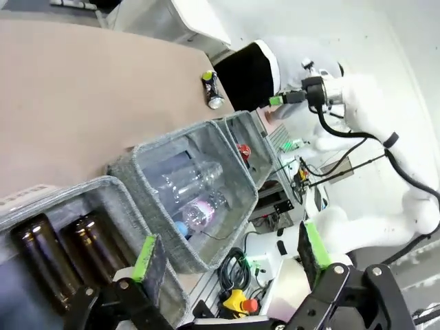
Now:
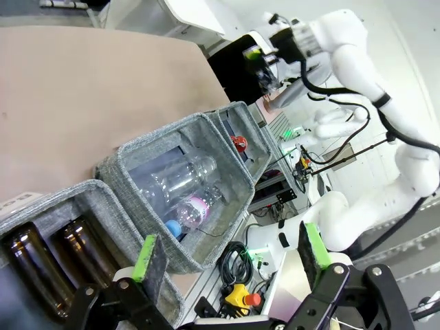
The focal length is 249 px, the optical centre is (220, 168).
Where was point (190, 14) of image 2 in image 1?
[199, 22]
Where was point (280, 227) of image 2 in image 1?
[278, 235]
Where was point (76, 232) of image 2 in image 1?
[88, 226]
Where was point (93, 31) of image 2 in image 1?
[107, 32]
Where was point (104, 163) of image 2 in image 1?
[117, 162]
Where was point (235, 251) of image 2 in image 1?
[234, 258]
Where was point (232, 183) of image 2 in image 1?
[236, 190]
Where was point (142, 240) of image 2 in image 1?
hidden
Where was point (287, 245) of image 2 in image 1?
[285, 252]
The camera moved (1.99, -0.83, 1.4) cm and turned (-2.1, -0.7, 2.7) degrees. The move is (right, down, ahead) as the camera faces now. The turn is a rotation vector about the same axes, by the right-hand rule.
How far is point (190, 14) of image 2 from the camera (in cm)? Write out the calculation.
Match in image 1: (199, 22)
Lens distortion: too large to triangulate
Estimated depth ≈ 110.1 cm
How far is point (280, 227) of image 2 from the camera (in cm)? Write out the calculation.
Match in image 1: (278, 235)
Lens distortion: small
With the camera's turn undone = (278, 235) rotated by (2.1, 0.7, -2.7) degrees = (284, 223)
Shift in x = 284 - 280 = 4 px, too small to triangulate
Estimated depth ≈ 85.2 cm
